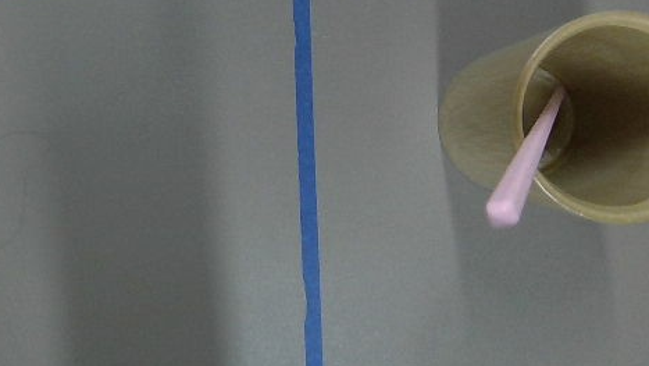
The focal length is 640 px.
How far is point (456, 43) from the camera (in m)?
0.371
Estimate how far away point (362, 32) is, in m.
0.373
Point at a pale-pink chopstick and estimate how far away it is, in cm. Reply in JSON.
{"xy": [505, 205], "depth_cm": 16.5}
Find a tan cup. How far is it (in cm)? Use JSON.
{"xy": [631, 146], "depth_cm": 29.4}
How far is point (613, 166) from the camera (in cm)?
29.6
